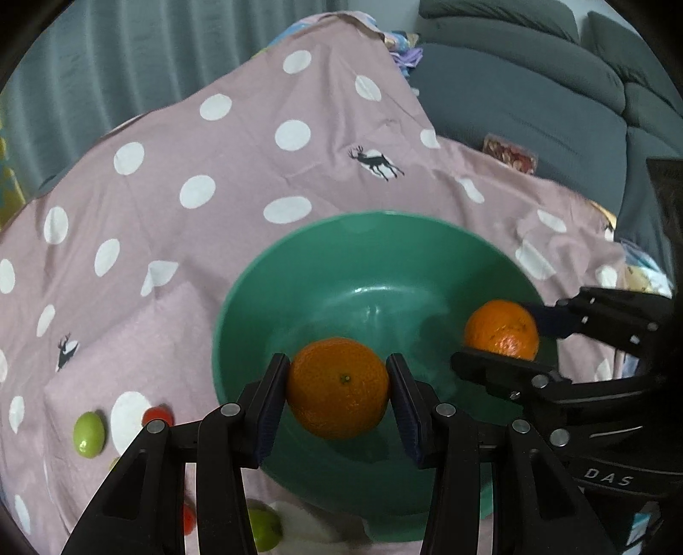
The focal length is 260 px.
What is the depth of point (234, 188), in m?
0.392
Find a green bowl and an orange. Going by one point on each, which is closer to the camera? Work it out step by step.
Green bowl: at (392, 282), depth ≈ 23.7 cm
Orange: at (337, 382), depth ≈ 9.4 cm
Depths: 9.4 < 23.7
Closer: orange
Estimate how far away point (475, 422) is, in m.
0.070
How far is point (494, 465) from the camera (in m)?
0.060
